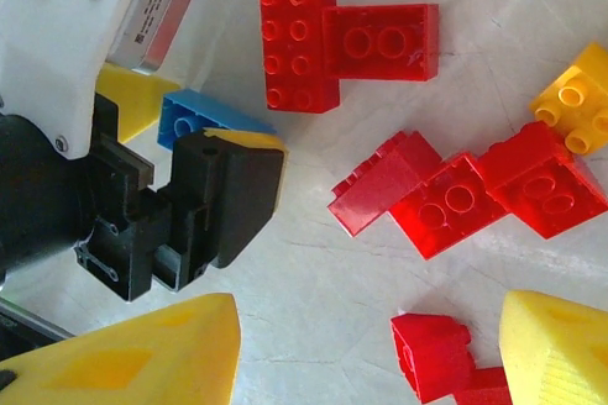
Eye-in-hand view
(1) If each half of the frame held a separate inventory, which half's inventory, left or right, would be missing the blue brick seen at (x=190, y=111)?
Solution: right
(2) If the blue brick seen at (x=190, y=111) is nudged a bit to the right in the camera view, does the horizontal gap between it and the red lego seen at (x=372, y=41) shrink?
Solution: yes
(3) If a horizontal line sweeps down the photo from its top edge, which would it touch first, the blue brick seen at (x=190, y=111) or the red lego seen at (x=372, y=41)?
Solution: the red lego
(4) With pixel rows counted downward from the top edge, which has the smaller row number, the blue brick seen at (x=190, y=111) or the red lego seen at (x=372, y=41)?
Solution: the red lego
